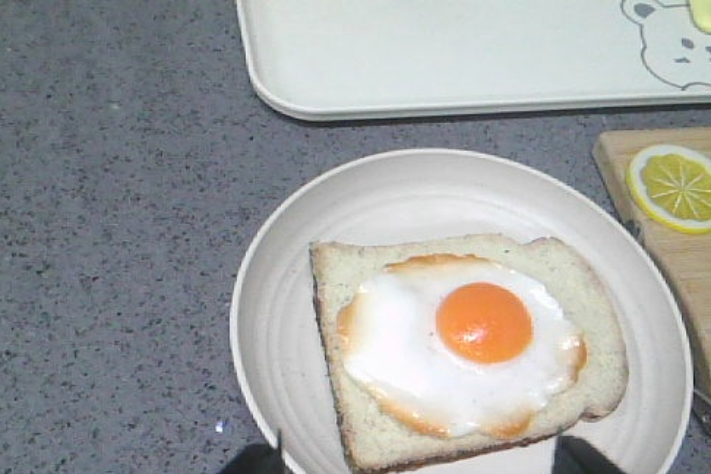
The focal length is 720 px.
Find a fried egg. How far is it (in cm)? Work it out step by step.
Position in the image: (460, 343)
Edge pixels: (386, 267), (531, 420)
Size in pixels = sqrt((531 - 386)**2 + (420 - 267)**2) = 211 px
Physical size ~ 9.0 cm
Depth = focal length * physical size / size in pixels = 720 * 9.0 / 211 = 30.7 cm
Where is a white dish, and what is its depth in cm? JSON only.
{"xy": [326, 59], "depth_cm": 41.1}
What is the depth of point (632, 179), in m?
0.377
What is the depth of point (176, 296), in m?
0.318
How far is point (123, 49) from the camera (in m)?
0.392
